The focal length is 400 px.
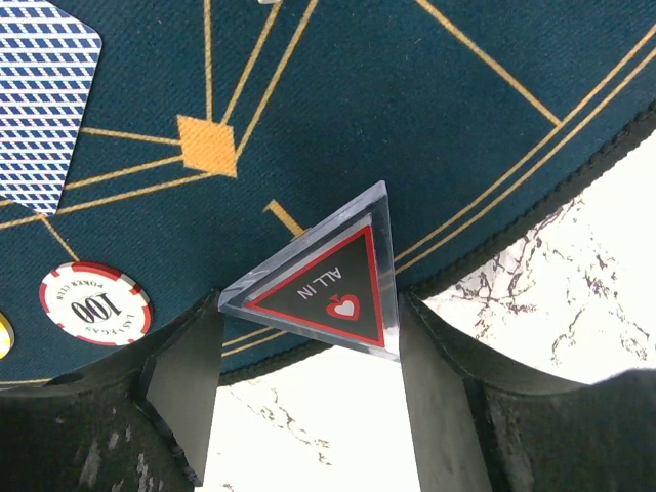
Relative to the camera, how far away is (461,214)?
0.129 meters

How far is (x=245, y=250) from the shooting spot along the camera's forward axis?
138 mm

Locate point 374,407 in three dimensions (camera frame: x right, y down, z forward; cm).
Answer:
(2.1, 7.7, 19.5)

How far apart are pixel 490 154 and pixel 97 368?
0.115m

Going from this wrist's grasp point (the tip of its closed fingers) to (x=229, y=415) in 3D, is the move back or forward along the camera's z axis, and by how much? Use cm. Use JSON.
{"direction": "forward", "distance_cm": 5.0}

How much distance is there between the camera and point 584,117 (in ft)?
0.367

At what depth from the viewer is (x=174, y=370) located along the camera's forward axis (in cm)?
9.6

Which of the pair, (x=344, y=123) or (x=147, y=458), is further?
(x=344, y=123)

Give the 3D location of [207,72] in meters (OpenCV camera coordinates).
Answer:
(-0.033, -0.047, 0.106)

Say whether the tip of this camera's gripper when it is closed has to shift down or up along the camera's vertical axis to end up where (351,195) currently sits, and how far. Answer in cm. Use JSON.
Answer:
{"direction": "up", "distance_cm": 3.6}

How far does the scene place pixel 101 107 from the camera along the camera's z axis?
11.1 cm

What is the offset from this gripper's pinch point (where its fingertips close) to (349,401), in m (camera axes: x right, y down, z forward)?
(0.014, 0.054, 0.043)

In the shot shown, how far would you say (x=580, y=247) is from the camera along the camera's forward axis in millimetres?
142

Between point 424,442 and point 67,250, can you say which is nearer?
point 424,442

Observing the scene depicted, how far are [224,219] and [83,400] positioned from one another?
0.252 feet

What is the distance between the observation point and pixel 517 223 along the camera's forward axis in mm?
130

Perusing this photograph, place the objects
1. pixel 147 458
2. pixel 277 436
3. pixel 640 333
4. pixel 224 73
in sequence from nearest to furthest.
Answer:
pixel 147 458 → pixel 224 73 → pixel 640 333 → pixel 277 436

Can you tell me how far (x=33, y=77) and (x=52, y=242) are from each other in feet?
0.181

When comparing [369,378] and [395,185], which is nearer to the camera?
[395,185]

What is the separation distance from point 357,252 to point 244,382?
9.6 centimetres

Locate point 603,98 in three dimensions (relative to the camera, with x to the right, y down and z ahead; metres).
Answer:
(0.075, -0.041, 0.109)

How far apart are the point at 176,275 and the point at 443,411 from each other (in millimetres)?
100

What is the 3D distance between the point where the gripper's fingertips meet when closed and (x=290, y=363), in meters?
0.036

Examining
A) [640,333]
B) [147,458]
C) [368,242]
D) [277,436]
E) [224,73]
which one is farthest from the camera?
[277,436]

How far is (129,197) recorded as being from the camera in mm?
126

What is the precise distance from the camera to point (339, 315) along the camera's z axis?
144mm

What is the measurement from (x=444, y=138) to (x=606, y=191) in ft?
0.198
